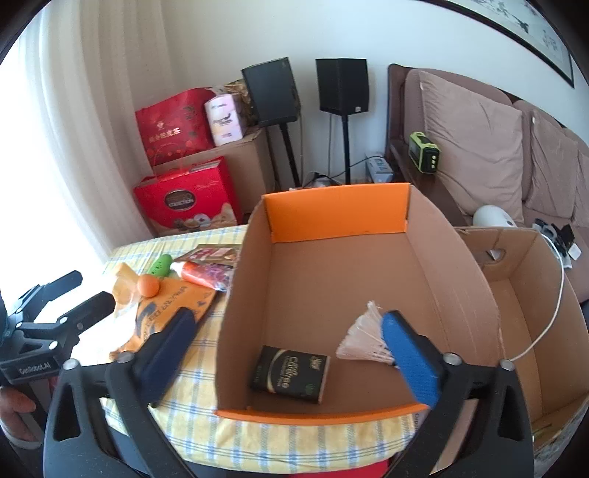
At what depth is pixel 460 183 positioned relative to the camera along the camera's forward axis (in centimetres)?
58.4

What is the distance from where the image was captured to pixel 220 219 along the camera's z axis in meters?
0.698

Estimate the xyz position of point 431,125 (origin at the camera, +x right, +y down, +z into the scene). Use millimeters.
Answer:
(497, -413, 591)

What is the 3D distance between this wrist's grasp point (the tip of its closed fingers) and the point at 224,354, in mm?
92

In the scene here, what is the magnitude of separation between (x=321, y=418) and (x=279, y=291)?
0.207m

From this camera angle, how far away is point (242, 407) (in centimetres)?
17.2

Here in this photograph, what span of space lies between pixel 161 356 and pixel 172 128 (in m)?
0.709

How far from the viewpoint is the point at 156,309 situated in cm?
28.3

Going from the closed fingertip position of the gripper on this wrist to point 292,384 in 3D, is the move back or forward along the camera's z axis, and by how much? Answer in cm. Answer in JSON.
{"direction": "forward", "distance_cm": 6.1}

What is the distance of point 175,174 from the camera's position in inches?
23.72

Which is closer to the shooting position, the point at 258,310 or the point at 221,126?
the point at 258,310

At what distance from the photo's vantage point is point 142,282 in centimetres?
30.4

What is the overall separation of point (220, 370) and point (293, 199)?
25.7 cm

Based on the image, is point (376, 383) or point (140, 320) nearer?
point (376, 383)

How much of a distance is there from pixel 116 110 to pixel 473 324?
0.932 meters

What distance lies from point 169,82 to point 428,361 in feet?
3.602

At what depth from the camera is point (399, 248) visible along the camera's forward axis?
33.7 centimetres

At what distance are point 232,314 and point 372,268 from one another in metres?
0.215

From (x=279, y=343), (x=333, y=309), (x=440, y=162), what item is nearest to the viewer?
(x=279, y=343)

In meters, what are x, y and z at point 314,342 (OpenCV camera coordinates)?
(0.030, 0.117, 0.252)

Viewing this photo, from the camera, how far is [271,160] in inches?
35.42

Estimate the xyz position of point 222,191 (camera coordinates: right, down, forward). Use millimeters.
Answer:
(-193, -154, 631)

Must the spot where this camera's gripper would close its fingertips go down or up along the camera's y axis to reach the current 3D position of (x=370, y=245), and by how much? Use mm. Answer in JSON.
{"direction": "up", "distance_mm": 36}

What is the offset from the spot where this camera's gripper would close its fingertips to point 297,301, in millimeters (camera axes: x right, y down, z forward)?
(11, 41, 170)

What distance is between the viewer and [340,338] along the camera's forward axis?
250 millimetres

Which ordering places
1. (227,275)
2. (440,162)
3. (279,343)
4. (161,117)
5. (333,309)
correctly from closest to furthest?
(279,343), (333,309), (227,275), (161,117), (440,162)

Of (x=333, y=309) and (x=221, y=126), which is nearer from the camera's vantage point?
(x=333, y=309)
